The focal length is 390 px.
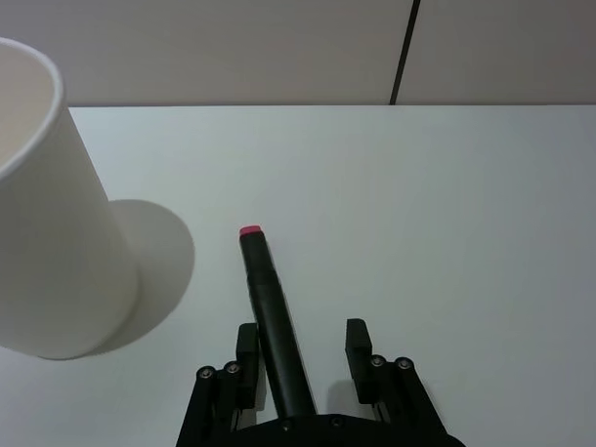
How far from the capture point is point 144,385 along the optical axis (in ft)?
0.605

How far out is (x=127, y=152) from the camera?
0.256 meters

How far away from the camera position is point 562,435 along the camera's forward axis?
0.562 ft

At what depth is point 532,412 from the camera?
176 mm

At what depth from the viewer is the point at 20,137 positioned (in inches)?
5.73

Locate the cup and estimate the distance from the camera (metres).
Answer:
(33, 233), 0.113 metres

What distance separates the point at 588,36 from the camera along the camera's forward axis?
24.7 cm

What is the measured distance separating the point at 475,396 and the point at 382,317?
55 mm

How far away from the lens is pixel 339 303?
203 millimetres

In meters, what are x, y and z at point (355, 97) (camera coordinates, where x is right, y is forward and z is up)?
(0.041, 0.278, 0.092)

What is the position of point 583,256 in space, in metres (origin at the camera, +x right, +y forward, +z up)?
(0.161, 0.216, -0.018)

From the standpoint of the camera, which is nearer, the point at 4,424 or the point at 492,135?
the point at 4,424

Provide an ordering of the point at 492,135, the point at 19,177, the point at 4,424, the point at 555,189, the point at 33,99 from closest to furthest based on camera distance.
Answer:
the point at 19,177, the point at 33,99, the point at 4,424, the point at 555,189, the point at 492,135

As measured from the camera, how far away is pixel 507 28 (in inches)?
9.49

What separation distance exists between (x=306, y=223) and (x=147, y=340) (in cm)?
10.6

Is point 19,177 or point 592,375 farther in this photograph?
point 592,375

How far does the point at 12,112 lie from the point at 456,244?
0.218m

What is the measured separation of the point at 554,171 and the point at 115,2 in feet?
0.946
